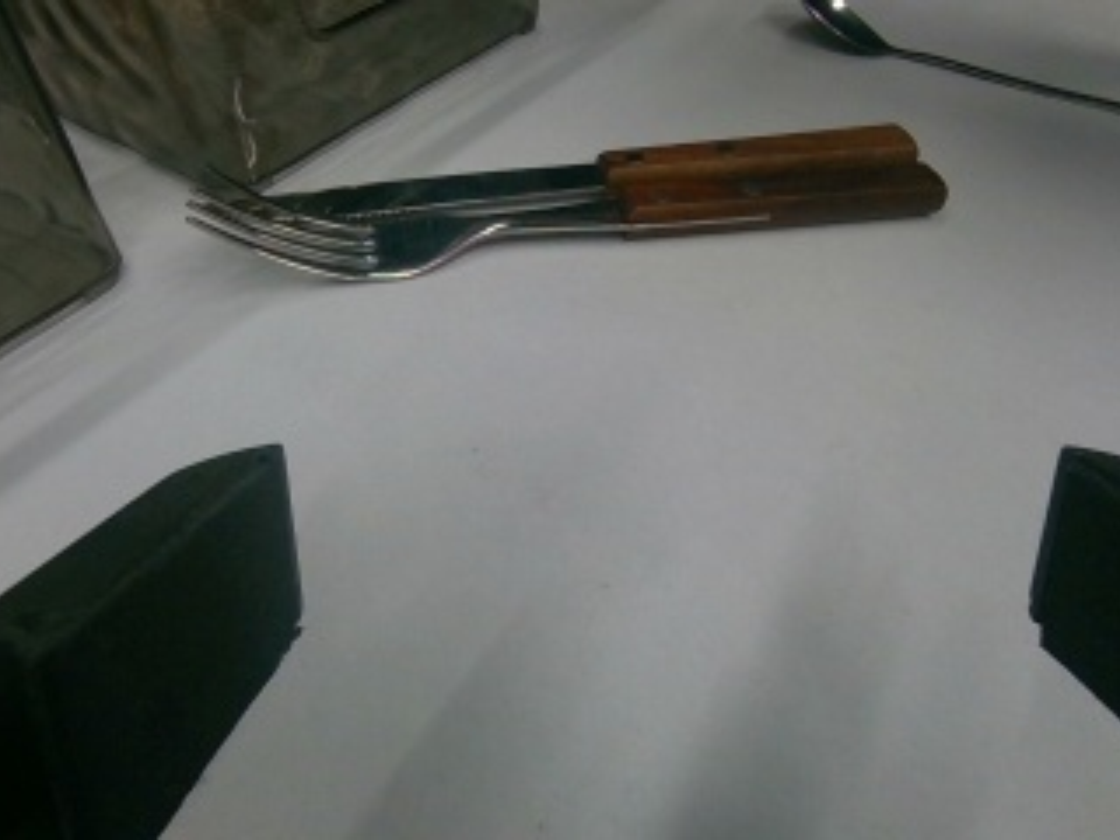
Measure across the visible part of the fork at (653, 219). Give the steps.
True size ~ 19.6 cm
Edges: (222, 235), (932, 210)
Size in the image = sqrt((932 - 222)**2 + (235 - 210)**2) = 710 px
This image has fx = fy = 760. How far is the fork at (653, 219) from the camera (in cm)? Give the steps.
Distance = focal length * true size / size in the image = 760 * 19.6 / 710 = 21.0 cm
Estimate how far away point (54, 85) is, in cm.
20.9
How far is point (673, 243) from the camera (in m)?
0.211
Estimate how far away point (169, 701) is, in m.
0.064
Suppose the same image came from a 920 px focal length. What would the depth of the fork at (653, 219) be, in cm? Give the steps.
Distance = focal length * true size / size in the image = 920 * 19.6 / 710 = 25.4 cm
